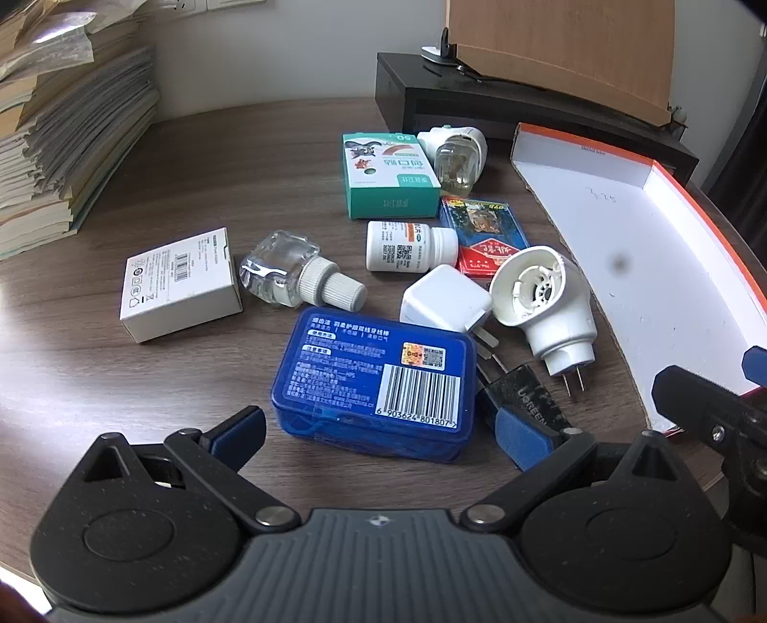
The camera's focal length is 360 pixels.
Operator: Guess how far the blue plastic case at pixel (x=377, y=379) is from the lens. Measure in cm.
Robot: It's 15.4 cm away.
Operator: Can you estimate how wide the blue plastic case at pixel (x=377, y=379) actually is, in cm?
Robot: I'd say 8.8 cm.
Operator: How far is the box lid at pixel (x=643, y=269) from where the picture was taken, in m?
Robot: The box lid at pixel (x=643, y=269) sits about 0.271 m away.
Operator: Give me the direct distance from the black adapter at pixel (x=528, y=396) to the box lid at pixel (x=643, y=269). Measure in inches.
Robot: I'd say 8.7 in.
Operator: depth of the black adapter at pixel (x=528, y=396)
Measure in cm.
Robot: About 16.9 cm from the camera.
